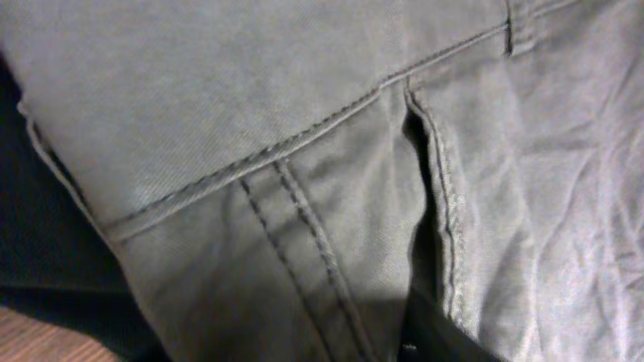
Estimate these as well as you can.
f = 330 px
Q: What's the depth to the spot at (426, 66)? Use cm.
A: Roughly 10.2 centimetres.
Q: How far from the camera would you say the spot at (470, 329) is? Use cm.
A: 10.9 centimetres or so.
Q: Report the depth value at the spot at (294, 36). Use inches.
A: Looks like 3.0 inches.
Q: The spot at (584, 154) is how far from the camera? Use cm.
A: Around 14.2 centimetres.
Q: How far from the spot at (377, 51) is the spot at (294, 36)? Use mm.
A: I get 26 millimetres.
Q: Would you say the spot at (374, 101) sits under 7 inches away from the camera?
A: yes
